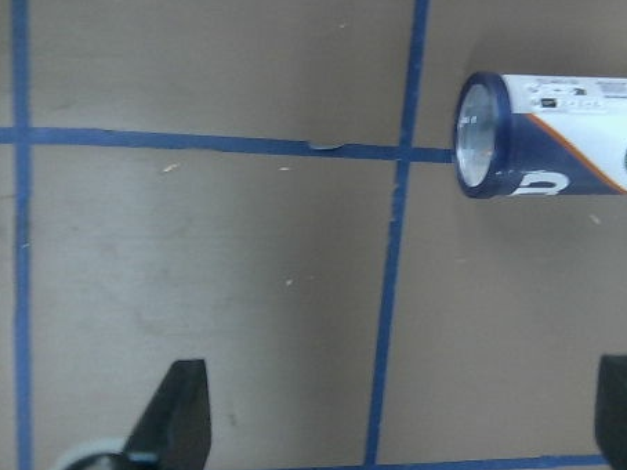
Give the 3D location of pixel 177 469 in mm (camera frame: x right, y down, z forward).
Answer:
(-25, 43, 123)

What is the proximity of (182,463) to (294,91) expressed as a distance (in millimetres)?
313

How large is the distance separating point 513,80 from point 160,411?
31.0 centimetres

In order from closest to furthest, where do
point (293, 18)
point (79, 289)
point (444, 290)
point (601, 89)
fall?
point (601, 89) < point (293, 18) < point (79, 289) < point (444, 290)

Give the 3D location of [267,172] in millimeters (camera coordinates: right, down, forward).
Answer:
(-30, -41, 420)

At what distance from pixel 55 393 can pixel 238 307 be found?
133mm

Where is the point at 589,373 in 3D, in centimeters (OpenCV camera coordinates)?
(21.2, 10.7, 48.8)

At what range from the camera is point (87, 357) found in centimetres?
44.0

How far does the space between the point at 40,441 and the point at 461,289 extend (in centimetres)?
30.6

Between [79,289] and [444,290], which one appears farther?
[444,290]

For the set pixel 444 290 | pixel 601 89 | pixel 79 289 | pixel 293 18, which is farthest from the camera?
pixel 444 290

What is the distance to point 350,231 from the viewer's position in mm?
437

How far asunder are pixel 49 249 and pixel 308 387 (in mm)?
196

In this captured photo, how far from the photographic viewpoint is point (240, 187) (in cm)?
42.0

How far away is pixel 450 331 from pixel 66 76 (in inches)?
12.00

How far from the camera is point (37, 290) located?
1.394ft

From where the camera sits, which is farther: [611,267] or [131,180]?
[611,267]

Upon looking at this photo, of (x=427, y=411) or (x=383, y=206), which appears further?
(x=427, y=411)

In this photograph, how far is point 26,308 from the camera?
1.401 feet

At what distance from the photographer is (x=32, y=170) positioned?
0.405m

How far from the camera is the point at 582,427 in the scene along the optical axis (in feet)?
1.643

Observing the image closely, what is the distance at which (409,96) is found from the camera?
417 millimetres

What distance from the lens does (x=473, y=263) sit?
0.453 m
